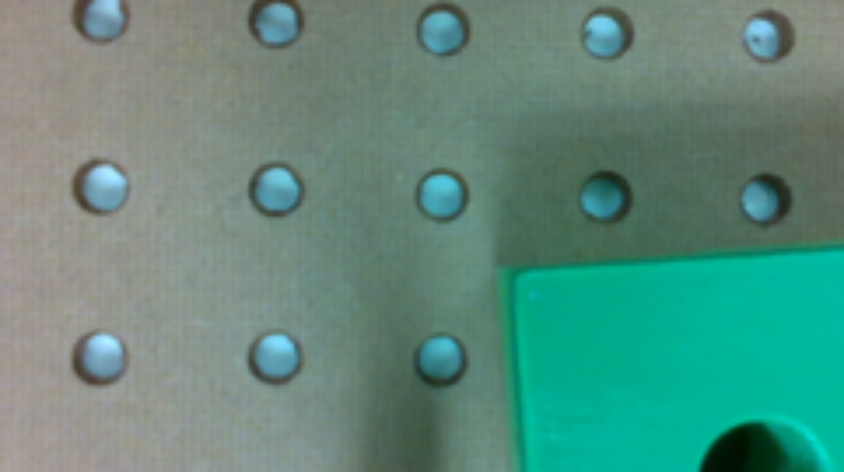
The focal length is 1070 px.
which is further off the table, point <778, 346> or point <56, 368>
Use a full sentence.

The one that's higher is point <778, 346>.

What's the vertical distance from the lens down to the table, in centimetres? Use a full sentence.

The lens's height over the table is 16.5 cm.

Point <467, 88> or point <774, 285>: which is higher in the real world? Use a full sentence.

The one that's higher is point <774, 285>.

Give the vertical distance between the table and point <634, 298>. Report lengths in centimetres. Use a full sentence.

Relative to the table, the height of point <634, 298> is 3.1 cm.

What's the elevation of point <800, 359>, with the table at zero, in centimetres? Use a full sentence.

Point <800, 359> is 3.1 cm above the table.

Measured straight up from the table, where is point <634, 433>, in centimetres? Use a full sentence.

Relative to the table, the height of point <634, 433> is 3.1 cm.

